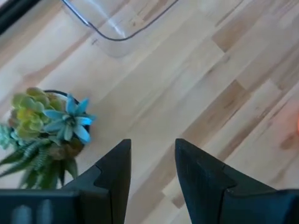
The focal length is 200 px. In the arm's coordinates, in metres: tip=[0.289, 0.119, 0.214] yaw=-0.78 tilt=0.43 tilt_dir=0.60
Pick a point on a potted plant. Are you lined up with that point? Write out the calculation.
Potted plant: pixel (49, 127)
Going straight down, the gripper lands at: (131, 135)
Gap right in the picture ≈ -0.097 m
Gap up in the picture ≈ 0.013 m
Picture right, in the arm's axes = (cos(yaw), sin(yaw)) = (cos(-0.78), sin(-0.78)) = (0.711, -0.703)
Picture up, in the arm's axes = (-sin(yaw), cos(yaw)) = (0.703, 0.711)
Move = gap right × picture right + gap up × picture up = -0.097 × (0.711, -0.703) + 0.013 × (0.703, 0.711) = (-0.060, 0.077) m
Goal = tip + move = (0.289, 0.119) + (-0.060, 0.077) = (0.229, 0.196) m
Distance to move = √((-0.060)² + 0.077²) = 0.098 m
Lined up (within 0.02 m)? 0.098 ≥ 0.02, so no
